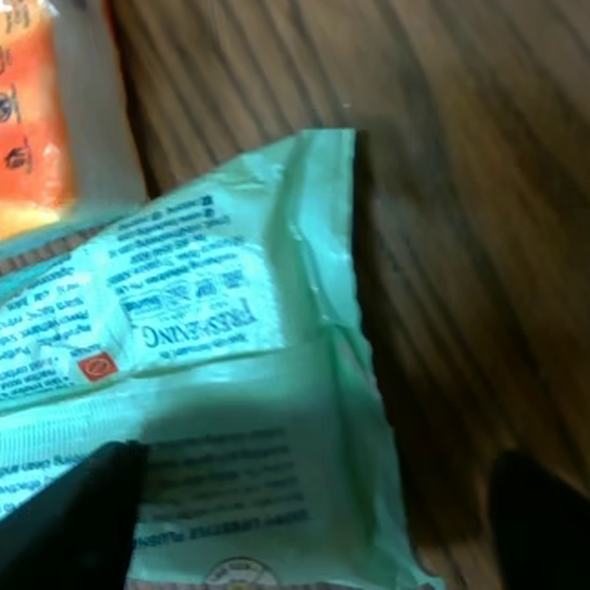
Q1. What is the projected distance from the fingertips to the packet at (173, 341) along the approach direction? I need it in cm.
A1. 0.9

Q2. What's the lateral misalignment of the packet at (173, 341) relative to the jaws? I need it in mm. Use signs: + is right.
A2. -23

